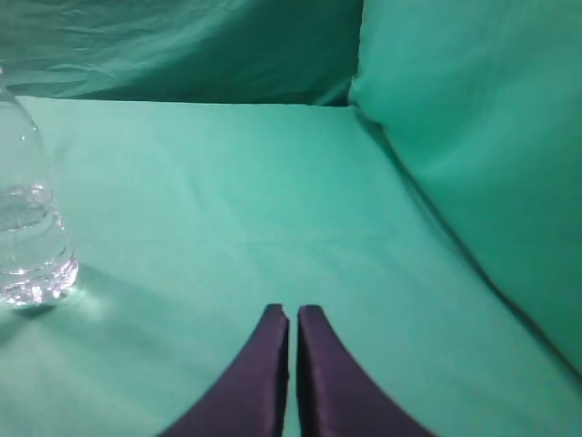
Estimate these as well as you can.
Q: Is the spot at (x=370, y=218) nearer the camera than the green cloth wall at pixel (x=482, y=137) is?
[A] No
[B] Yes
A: A
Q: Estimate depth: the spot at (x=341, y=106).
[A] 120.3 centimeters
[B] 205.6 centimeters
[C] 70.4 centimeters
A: C
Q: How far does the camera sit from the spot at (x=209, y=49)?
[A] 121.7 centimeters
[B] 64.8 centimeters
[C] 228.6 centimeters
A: B
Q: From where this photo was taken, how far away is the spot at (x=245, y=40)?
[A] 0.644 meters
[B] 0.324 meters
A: A
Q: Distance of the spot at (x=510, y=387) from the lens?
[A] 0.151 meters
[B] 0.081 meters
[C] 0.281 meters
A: C
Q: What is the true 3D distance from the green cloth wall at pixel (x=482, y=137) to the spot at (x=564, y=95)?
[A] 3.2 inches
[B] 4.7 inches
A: A
